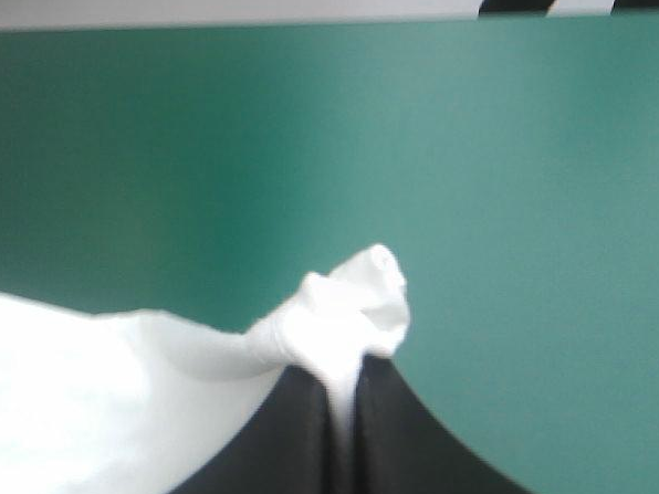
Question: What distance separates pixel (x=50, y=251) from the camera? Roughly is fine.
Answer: Approximately 55 cm.

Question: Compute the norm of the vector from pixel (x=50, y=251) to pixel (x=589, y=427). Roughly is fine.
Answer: Approximately 51 cm.

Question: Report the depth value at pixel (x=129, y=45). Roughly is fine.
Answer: Approximately 69 cm.

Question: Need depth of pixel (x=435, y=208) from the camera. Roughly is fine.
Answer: Approximately 53 cm.

